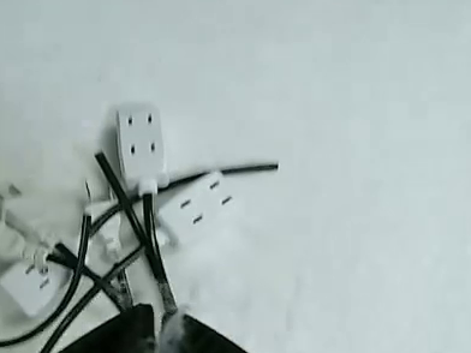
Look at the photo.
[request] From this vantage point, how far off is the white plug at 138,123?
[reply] About 35.6 centimeters.
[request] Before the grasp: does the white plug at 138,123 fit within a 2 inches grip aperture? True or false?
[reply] True
